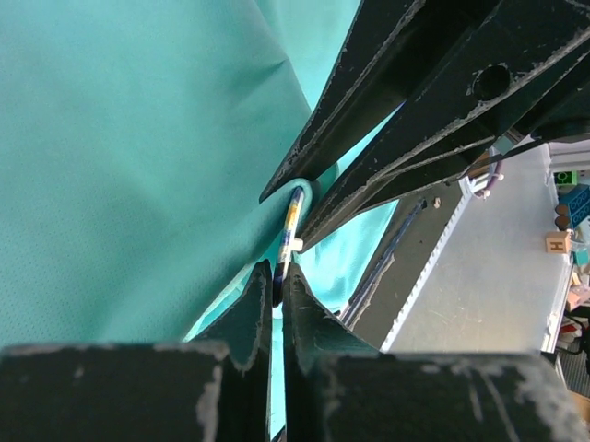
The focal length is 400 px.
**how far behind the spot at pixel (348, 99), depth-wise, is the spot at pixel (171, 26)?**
7.3 centimetres

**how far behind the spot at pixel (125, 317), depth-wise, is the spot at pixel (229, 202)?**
4.3 centimetres

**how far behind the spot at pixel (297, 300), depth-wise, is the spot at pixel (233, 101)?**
10.8 centimetres

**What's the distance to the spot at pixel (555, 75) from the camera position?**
10.7 centimetres

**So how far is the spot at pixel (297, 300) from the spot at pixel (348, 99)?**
6.3 centimetres

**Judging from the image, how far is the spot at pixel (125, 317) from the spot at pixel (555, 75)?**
16.6 centimetres

